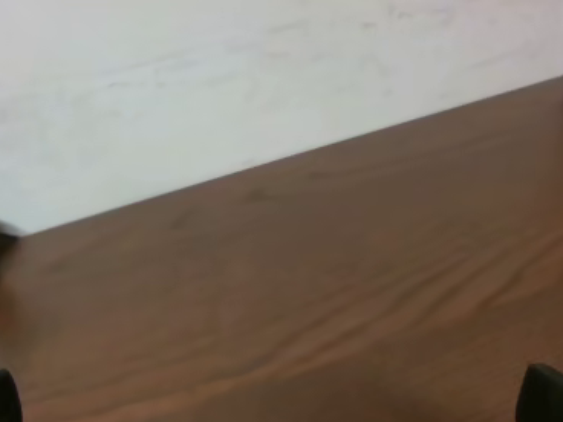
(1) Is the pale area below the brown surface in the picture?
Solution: No, it's above it.
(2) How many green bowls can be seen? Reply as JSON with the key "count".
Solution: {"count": 0}
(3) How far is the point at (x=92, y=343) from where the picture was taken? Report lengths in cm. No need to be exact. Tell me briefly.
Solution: It's about 38 cm away.
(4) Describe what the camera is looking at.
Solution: The view is a blurry close look at a brown surface with a wood grain, which fills most of the lower part. Above it is a pale, whitish area with faint streaks, and the border between the two slopes up to the right. Small dark shapes show at the left edge and in the bottom corners.
